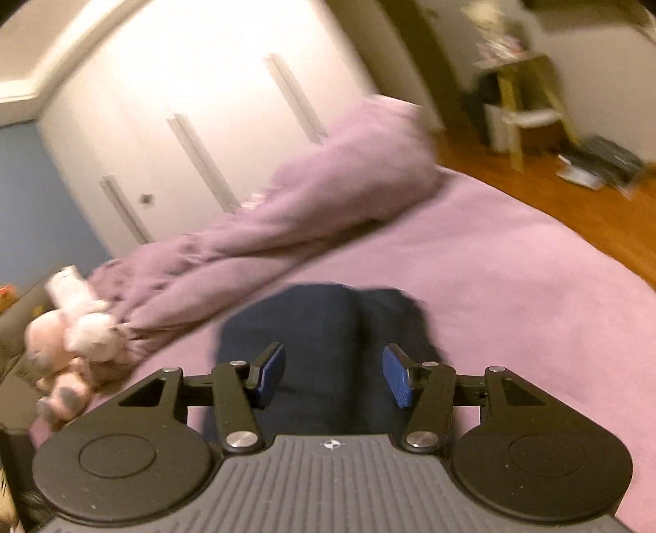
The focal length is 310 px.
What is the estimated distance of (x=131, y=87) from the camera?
1.598 metres

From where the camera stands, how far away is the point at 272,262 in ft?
2.377

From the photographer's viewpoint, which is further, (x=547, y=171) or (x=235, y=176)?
(x=235, y=176)

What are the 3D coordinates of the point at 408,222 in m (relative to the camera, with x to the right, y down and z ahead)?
(0.158, -0.114, 0.614)

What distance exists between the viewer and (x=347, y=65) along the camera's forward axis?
167.3 centimetres

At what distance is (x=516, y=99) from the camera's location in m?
1.485

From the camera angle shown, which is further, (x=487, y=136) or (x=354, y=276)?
(x=487, y=136)

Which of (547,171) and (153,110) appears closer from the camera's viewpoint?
(547,171)

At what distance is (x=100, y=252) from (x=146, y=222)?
55.5 centimetres

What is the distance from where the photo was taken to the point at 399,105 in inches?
24.63

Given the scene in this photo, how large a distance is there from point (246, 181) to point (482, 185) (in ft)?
5.896

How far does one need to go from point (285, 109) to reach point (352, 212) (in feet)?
5.188

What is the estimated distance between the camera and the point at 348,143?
0.619 metres

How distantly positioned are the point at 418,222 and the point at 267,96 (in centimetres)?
172.9

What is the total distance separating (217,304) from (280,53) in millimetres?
1795

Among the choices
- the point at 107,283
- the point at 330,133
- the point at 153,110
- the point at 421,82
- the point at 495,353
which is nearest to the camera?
the point at 495,353

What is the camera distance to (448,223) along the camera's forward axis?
1.751ft

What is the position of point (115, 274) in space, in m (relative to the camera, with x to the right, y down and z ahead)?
(-0.981, -0.013, 1.126)

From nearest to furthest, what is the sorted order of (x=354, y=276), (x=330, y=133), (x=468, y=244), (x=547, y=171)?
(x=468, y=244)
(x=354, y=276)
(x=330, y=133)
(x=547, y=171)

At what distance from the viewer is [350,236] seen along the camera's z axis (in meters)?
0.710

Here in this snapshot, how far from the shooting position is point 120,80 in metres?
1.549

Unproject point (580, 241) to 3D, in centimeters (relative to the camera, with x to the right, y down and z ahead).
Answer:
(35.1, -5.1, 32.3)

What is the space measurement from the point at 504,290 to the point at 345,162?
1.390ft
